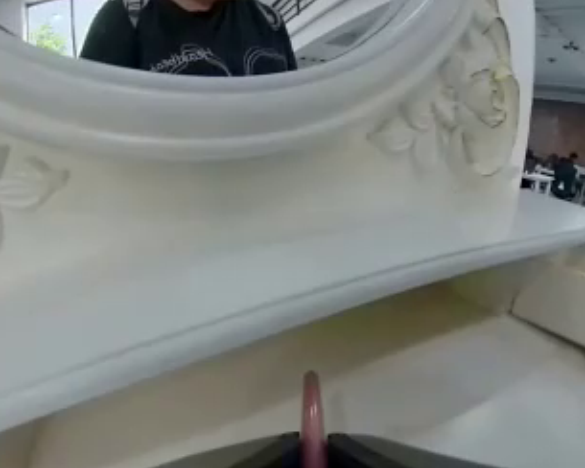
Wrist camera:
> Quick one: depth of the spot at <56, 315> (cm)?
11.4 cm
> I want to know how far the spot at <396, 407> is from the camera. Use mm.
152 mm
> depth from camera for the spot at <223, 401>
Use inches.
6.5 in
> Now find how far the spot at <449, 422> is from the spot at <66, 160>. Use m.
0.281 m
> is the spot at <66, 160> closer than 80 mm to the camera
No
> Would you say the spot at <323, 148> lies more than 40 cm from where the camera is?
No
